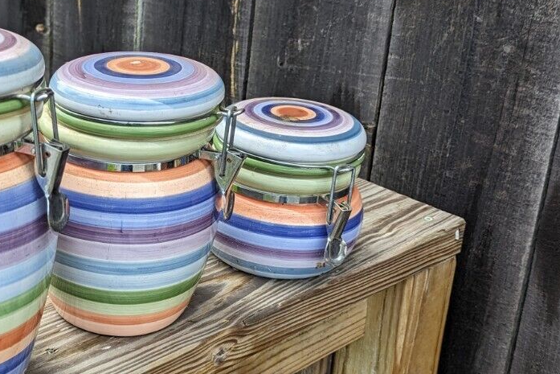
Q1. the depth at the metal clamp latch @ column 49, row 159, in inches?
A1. I'd say 26.0 inches.

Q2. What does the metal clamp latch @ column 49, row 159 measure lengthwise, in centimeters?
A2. I'd say 8.1 centimeters.

